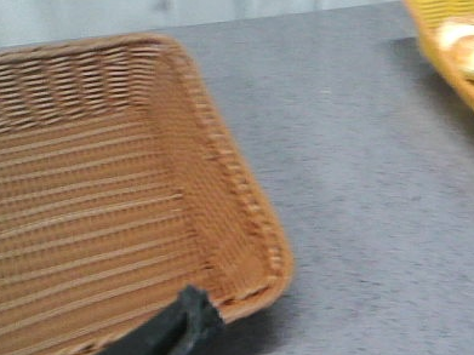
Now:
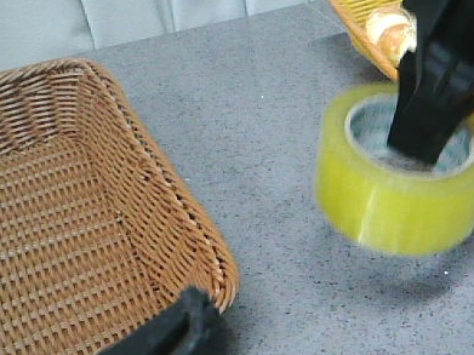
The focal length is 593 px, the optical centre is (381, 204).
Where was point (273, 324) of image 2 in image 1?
[315, 316]
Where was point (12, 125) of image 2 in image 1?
[87, 92]
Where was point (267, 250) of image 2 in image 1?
[316, 242]
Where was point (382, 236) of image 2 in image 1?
moved
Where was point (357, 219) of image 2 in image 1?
moved
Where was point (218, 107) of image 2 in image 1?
[283, 97]
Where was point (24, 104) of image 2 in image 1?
[102, 73]
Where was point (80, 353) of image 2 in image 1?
[131, 319]
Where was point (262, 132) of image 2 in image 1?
[322, 126]
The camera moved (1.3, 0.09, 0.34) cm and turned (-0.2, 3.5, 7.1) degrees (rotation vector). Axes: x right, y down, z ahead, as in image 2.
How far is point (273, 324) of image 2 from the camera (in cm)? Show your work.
In image 1: (315, 316)
Lens distortion: small
Without the rotation = (315, 316) rotated by (0.2, -3.5, -7.1) degrees = (293, 324)
Disparity in x = 293 - 273 = 20 px
Pixels from centre = 293 - 381 = -88 px
Depth = (focal length * move right - pixels from centre * move ahead) / disparity = (593 * 1.3 - (-88) * 0.34) / 20 = (770.9 - (-29.92)) / 20 = 800.82 / 20 = 40.0 cm
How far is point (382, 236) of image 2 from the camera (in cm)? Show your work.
In image 1: it moved, so can't triangulate
Depth ~ 34.3 cm
